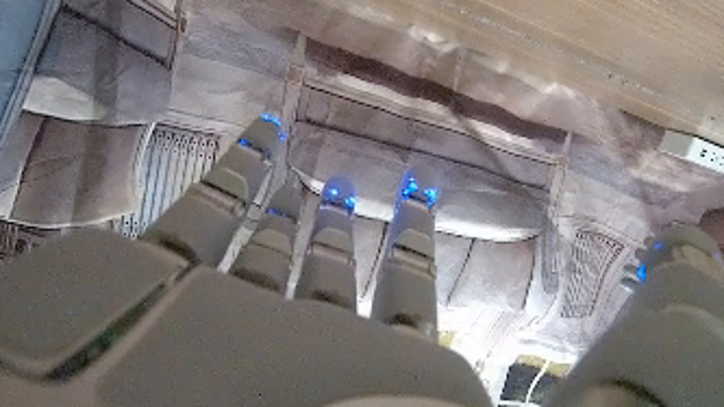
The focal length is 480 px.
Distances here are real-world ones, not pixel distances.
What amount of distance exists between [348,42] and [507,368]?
779 millimetres

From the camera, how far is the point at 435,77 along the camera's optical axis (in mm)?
830

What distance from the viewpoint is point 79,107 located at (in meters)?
0.718

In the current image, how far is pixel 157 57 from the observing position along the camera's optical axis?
716 mm

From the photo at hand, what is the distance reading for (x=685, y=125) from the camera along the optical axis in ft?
2.925

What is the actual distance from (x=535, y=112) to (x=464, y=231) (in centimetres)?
26.2

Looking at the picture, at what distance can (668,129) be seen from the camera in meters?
1.042

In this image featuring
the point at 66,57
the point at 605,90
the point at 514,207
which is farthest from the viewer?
the point at 514,207

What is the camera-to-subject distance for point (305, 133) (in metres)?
0.764

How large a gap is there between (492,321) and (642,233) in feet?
1.373

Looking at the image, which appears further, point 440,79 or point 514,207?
point 514,207

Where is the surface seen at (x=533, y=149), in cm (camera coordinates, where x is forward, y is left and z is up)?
(94.1, -34.2, 10.1)

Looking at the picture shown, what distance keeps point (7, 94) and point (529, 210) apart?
2.911 feet

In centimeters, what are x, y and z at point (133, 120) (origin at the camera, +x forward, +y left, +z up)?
(72.9, 33.9, 11.5)

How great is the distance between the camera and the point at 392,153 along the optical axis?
0.804m

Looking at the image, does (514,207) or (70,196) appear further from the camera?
(514,207)

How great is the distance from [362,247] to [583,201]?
533mm

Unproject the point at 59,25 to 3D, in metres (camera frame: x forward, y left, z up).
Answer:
(0.688, 0.425, 0.234)

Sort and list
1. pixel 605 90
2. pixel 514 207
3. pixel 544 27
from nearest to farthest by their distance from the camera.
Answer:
1. pixel 544 27
2. pixel 605 90
3. pixel 514 207

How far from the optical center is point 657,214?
1.102m

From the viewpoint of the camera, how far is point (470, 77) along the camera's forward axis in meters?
0.854

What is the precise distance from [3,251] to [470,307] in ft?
2.631
